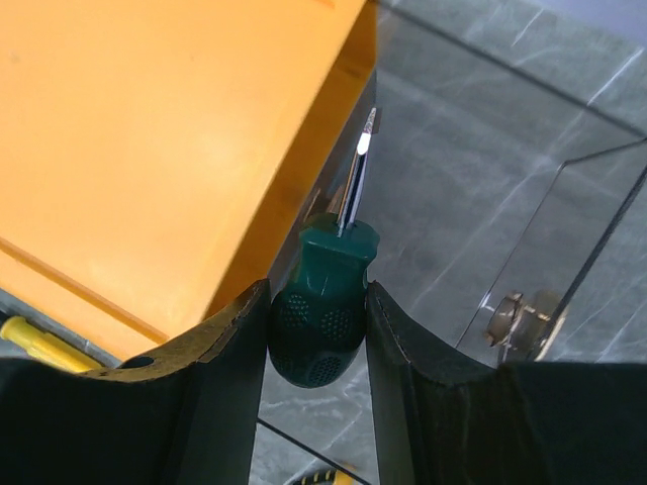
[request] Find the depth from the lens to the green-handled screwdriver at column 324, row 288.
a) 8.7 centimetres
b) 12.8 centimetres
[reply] b)
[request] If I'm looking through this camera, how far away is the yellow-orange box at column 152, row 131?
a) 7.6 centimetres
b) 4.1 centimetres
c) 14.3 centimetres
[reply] c)
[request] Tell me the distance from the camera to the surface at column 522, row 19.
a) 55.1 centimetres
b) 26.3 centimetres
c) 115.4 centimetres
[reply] b)
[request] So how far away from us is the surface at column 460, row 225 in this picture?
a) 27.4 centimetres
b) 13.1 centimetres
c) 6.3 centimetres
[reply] a)
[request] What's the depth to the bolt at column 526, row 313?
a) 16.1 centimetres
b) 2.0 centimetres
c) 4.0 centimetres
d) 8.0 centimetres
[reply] a)
